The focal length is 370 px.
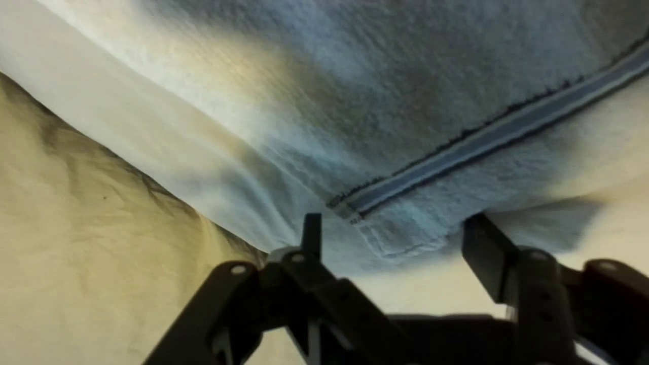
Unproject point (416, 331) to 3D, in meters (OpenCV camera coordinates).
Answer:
(0.021, 0.035, 0.089)

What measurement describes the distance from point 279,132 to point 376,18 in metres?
0.05

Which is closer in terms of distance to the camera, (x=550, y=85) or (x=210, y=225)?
(x=550, y=85)

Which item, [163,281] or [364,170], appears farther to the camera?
[163,281]

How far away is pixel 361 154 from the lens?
0.427 ft

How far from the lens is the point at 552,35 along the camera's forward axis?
9.7cm

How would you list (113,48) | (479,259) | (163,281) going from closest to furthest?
(113,48)
(479,259)
(163,281)

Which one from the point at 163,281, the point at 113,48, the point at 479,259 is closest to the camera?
the point at 113,48

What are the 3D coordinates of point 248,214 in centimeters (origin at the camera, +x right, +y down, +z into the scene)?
(-3.9, 1.5, 18.8)

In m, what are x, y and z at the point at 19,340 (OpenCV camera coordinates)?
(-0.177, 0.090, 0.214)

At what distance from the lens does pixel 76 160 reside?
20.6 centimetres

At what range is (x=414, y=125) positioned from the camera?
0.391ft

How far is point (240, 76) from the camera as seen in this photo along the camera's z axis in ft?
0.38

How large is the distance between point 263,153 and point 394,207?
0.06 meters

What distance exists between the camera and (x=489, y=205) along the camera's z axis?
0.466ft

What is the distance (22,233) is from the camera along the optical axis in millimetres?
199

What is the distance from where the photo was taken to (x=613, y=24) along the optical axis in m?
0.09

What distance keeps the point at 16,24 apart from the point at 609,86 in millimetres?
191

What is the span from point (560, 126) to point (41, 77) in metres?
0.19

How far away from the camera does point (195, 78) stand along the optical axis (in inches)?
4.69

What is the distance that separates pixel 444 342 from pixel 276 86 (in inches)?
3.34

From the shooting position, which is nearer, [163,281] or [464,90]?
[464,90]

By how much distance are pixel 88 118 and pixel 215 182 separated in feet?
0.20
